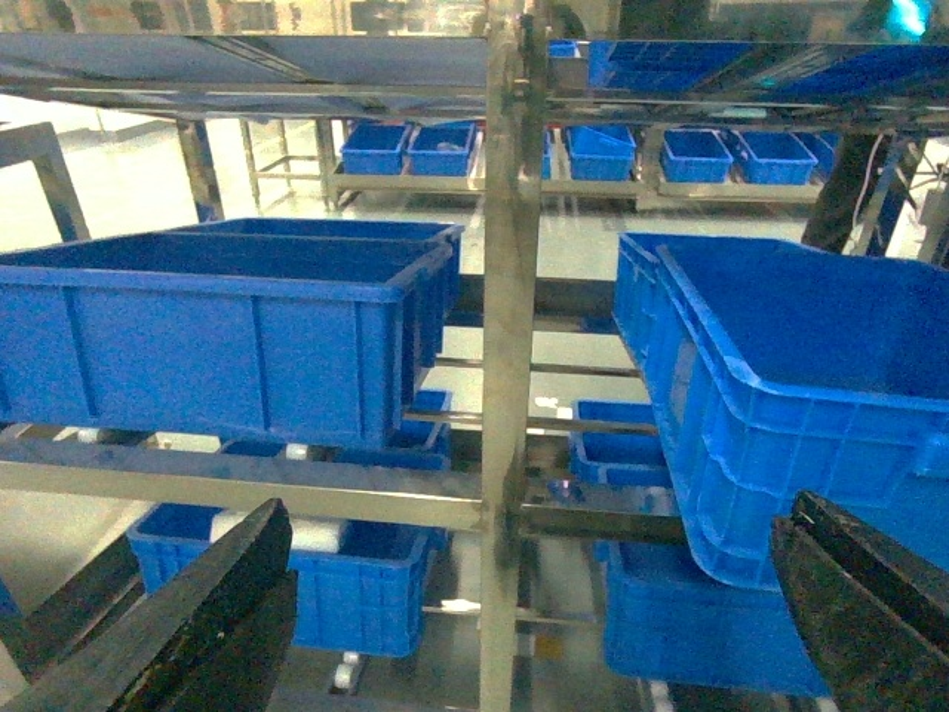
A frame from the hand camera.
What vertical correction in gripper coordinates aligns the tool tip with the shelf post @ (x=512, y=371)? 0.176 meters down
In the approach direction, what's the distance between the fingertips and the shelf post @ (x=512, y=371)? 0.341 meters
